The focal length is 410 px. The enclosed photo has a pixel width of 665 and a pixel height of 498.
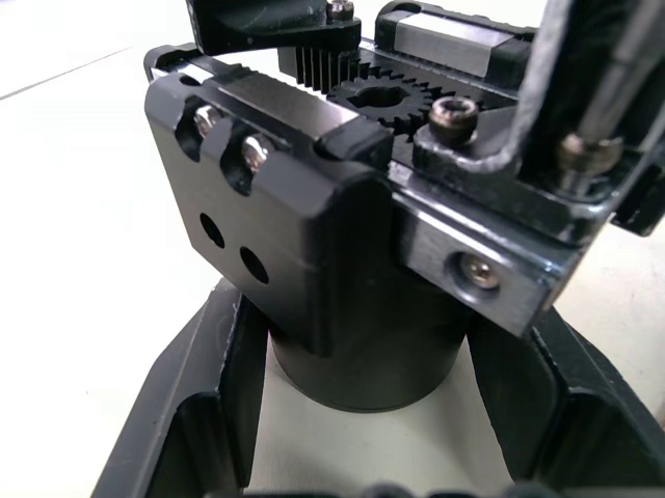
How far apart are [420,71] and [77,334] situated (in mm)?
100

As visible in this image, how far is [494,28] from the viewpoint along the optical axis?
64mm

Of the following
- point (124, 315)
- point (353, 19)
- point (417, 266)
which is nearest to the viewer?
point (417, 266)

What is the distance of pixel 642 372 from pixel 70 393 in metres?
0.135

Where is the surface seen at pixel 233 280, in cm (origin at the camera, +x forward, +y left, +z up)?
(6.1, 1.5, -0.6)

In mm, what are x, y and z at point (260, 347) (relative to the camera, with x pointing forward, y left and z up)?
(75, 13, -19)

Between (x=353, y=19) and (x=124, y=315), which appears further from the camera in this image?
(x=124, y=315)

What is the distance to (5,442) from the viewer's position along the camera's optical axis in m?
0.084

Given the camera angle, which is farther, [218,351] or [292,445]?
[292,445]

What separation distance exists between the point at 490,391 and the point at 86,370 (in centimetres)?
9.0

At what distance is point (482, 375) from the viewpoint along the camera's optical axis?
77mm

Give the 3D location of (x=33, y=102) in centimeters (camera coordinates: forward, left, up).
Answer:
(18.4, 13.7, 6.5)

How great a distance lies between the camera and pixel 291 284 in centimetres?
5.1

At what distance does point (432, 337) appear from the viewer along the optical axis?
6.9cm

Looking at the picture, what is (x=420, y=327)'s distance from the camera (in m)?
0.064

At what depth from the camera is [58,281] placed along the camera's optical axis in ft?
0.367

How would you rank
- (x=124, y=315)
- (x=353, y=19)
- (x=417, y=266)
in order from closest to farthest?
(x=417, y=266), (x=353, y=19), (x=124, y=315)

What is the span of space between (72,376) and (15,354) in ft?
0.057

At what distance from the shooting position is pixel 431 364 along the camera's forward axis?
7.6cm

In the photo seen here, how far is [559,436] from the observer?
0.059 m

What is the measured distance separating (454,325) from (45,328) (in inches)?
3.95

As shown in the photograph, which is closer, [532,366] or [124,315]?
[532,366]

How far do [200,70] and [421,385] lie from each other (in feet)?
0.229
